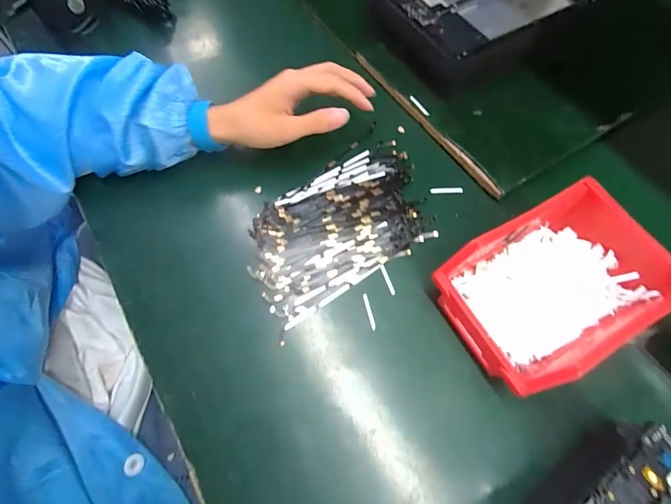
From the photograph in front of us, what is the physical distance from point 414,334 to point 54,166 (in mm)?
365

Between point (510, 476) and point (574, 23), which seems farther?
point (574, 23)

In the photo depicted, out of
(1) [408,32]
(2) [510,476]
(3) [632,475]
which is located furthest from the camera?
(1) [408,32]

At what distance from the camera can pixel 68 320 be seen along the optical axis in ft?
1.364

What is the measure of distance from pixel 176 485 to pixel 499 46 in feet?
1.940

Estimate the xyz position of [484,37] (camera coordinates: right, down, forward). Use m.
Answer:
(0.149, -0.215, 0.372)

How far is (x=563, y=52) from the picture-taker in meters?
0.448

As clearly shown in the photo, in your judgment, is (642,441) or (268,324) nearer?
(642,441)

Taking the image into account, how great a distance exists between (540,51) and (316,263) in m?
0.358

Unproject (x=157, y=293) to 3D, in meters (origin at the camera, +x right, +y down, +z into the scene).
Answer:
(-0.163, 0.038, 0.330)

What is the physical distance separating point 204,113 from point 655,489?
420 millimetres

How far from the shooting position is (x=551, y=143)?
39.5cm

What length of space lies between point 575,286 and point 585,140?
0.179m

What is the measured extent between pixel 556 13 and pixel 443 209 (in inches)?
9.73

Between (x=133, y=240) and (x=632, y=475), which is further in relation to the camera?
(x=133, y=240)

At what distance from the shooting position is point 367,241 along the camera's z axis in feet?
1.152

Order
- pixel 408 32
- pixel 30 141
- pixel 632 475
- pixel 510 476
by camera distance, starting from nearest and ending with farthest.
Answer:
1. pixel 632 475
2. pixel 510 476
3. pixel 30 141
4. pixel 408 32

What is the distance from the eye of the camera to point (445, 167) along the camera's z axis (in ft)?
1.265

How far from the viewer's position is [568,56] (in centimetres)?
45.7

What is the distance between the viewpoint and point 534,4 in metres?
0.405

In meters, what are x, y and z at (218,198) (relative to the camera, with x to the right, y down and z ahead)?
(-0.121, -0.056, 0.375)

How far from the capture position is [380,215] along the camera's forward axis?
358 millimetres

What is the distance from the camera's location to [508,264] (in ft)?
1.056
